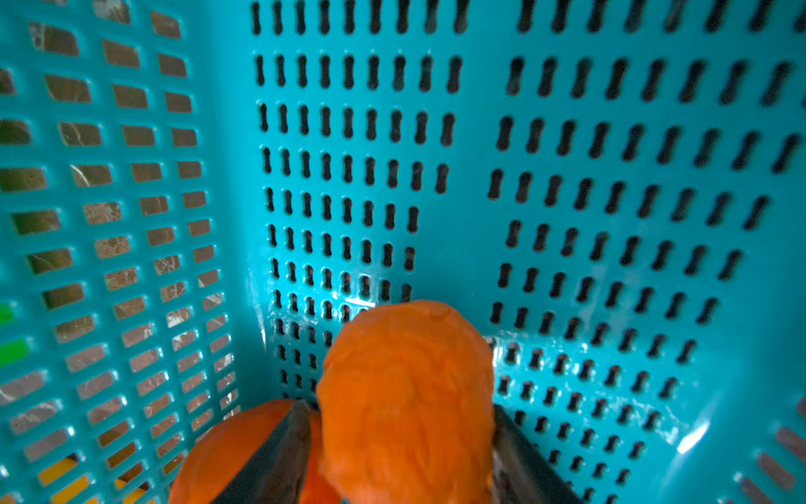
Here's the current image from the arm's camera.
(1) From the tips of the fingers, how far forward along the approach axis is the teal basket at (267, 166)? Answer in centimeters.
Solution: 5.5 cm
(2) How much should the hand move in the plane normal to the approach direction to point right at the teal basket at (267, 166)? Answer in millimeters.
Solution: 52 mm left, then 66 mm up
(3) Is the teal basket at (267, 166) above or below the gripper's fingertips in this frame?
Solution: above
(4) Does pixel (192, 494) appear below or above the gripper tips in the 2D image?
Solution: below
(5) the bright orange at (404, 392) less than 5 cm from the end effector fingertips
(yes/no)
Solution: yes
